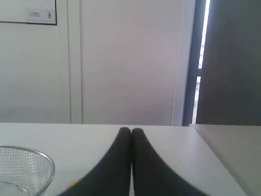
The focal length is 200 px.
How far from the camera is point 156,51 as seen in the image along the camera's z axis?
3.665 ft

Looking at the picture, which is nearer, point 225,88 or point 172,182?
point 172,182

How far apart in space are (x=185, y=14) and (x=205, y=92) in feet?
1.428

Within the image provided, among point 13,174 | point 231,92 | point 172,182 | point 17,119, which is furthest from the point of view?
point 17,119

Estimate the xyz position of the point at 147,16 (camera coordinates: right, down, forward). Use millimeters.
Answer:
(94, -388, 1073)

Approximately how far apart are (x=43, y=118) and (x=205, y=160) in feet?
3.090

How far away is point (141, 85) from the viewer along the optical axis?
3.799 feet

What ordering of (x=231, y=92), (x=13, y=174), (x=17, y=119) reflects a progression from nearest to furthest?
1. (x=13, y=174)
2. (x=231, y=92)
3. (x=17, y=119)

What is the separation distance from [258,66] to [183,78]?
397mm

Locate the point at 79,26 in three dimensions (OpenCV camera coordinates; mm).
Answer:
(-263, -329, 1065)

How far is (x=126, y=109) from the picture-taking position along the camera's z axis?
118.8cm

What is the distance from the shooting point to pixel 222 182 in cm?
47.4

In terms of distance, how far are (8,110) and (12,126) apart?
493 millimetres

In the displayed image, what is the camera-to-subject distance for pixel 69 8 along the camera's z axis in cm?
104.0

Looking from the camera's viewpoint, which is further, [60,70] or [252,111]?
[60,70]

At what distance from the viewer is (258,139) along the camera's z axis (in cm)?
71.3

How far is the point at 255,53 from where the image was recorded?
0.836m

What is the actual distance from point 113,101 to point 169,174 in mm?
1108

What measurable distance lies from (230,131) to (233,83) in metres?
0.283

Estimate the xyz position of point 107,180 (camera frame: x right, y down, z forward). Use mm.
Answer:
(-8, 30, 67)

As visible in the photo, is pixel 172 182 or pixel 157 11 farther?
pixel 157 11

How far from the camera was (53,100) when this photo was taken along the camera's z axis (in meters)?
1.157

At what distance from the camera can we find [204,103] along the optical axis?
110.5cm
